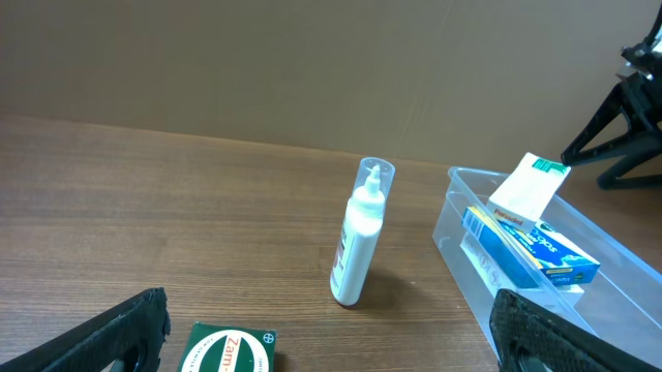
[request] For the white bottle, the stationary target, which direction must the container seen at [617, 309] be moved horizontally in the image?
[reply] Left.
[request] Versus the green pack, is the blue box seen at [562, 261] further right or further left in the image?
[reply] Right.
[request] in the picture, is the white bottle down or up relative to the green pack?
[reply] Up.
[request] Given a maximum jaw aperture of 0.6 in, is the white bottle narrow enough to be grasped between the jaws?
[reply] Nope.
